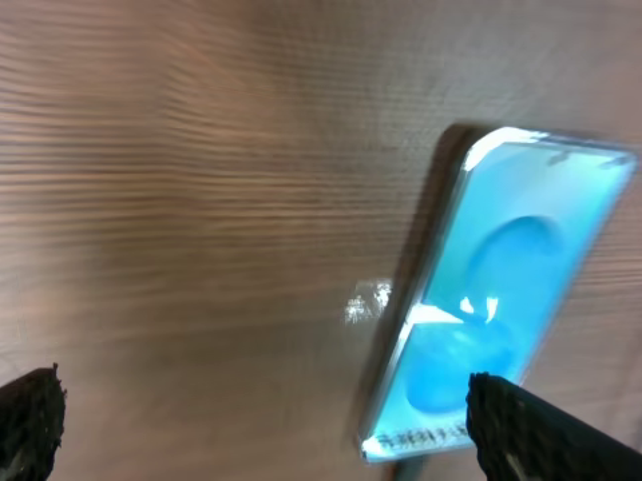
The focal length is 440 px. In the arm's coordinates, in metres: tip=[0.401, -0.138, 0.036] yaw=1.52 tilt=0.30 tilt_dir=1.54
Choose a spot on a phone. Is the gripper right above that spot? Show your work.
Phone: at (542, 181)
Spot straight below the gripper: (226, 286)
Offset right in the image ≈ 0.109 m
Offset up in the image ≈ 0.028 m
Image right, in the arm's axes = (cos(yaw), sin(yaw)) = (cos(1.52), sin(1.52)) = (0.051, 0.999)
Image up, in the arm's axes = (-sin(yaw), cos(yaw)) = (-0.999, 0.051)
Move = offset right × image right + offset up × image up = 0.109 × (0.051, 0.999) + 0.028 × (-0.999, 0.051) = (-0.022, 0.110) m
Target = tip + move = (0.401, -0.138) + (-0.022, 0.110) = (0.379, -0.028) m
Length of the move = √((-0.022)² + 0.110²) = 0.112 m
Lined up (within 0.02 m)? 0.112 ≥ 0.02, so no
